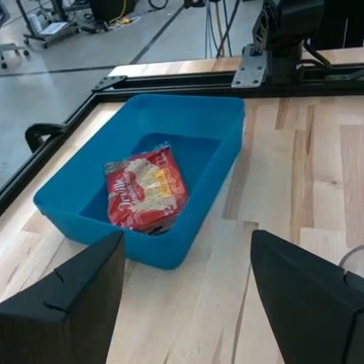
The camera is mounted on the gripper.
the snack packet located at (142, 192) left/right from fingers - left 3.4 cm
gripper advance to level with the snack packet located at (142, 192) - 28.7 cm
